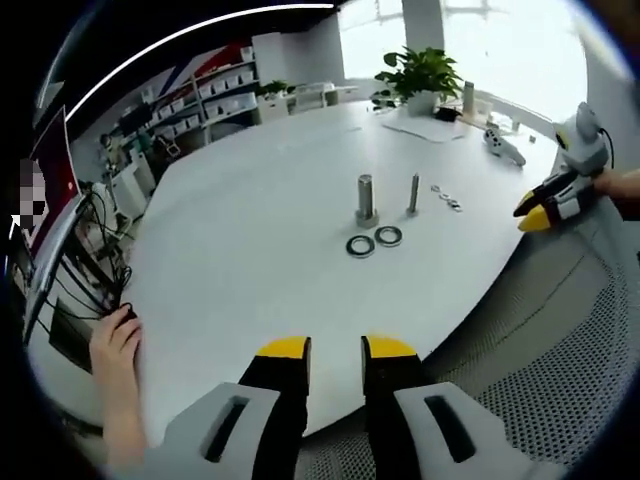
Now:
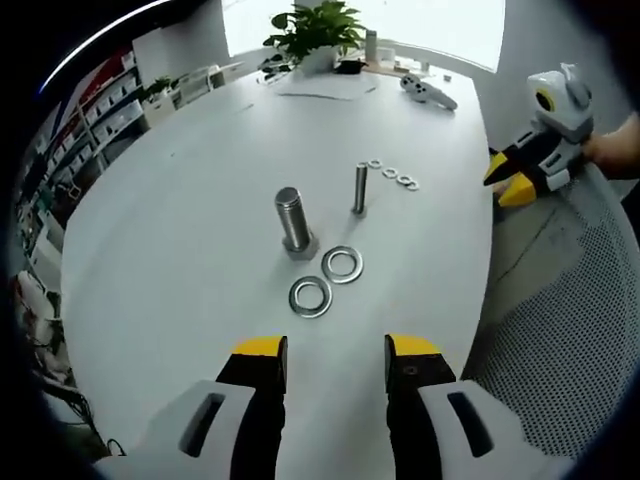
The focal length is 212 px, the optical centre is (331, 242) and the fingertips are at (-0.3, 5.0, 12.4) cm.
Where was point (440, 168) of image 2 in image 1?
[487, 203]
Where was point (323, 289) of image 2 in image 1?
[371, 244]
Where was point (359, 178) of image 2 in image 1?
[414, 185]
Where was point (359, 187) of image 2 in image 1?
[413, 191]
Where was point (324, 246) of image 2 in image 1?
[381, 223]
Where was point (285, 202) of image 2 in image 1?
[364, 179]
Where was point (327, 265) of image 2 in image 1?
[379, 234]
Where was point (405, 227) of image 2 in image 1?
[442, 229]
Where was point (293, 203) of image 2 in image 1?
[368, 183]
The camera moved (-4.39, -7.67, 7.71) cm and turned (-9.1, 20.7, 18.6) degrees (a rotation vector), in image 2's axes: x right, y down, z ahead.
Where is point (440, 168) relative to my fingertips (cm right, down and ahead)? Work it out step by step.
In image 1: (487, 203)
Lens distortion: too large to triangulate
Depth ≈ 26.3 cm
Right of the camera ≈ 15.7 cm
Down from the camera ≈ -10.7 cm
Offset = (right, down, depth) − fingertips = (15.7, -10.7, 26.3) − (-0.3, 5.0, 12.4) = (16.0, -15.7, 13.9) cm
Would closing now pinch that exact spot? no
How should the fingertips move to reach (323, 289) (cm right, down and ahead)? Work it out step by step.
In image 1: (371, 244)
Lens distortion: small
With the camera's turn undone = (371, 244) rotated by (9.1, -20.7, -18.6) degrees = (288, 210)
Shift in y = 210 − 289 = -79 px
Pixels from centre = 210 − 242 = -32 px
Depth = (focal length × move down − pixels from centre × move ahead) ÷ shift = (212 × (-7.67) − (-32) × 7.71) ÷ (-79) = (-1626.04 − (-246.72)) ÷ (-79) = -1379.32 ÷ (-79) = 17.5 cm
Right of the camera = (x − centre x) × depth ÷ focal length = (323 − 331) × 17.5 ÷ 212 = -0.7 cm
Down from the camera = (y − centre y) × depth ÷ focal length = (289 − 242) × 17.5 ÷ 212 = 3.9 cm
Offset = (right, down, depth) − fingertips = (-0.7, 3.9, 17.5) − (-0.3, 5.0, 12.4) = (-0.4, -1.1, 5.1) cm
Would closing now pinch that exact spot? no
